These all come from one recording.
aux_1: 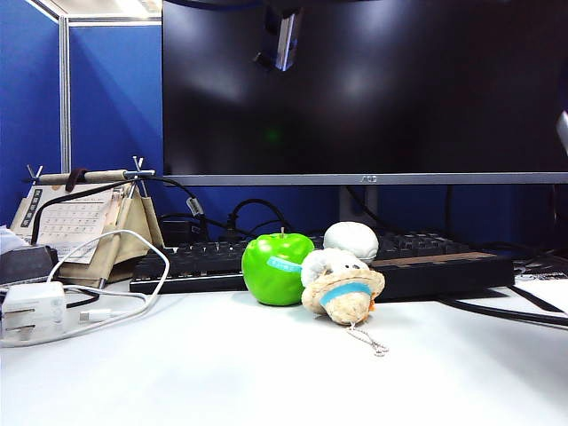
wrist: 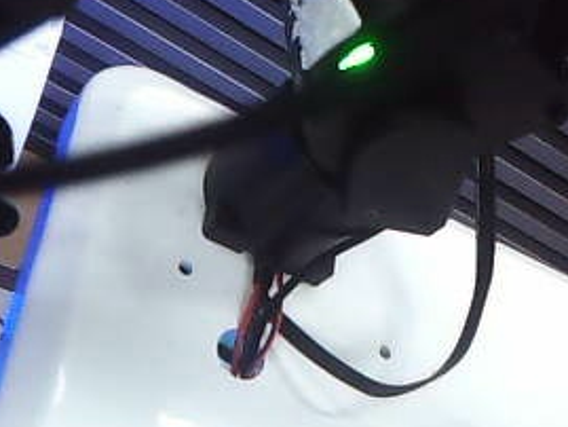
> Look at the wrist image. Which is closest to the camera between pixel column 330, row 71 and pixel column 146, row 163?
Pixel column 330, row 71
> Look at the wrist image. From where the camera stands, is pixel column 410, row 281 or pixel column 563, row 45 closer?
Pixel column 563, row 45
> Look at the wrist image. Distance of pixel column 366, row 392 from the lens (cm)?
Approximately 36.1 centimeters
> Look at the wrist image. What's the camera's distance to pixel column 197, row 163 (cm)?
Approximately 37.3 centimeters
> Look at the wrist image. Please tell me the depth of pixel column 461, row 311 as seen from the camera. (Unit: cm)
Approximately 42.4 centimeters
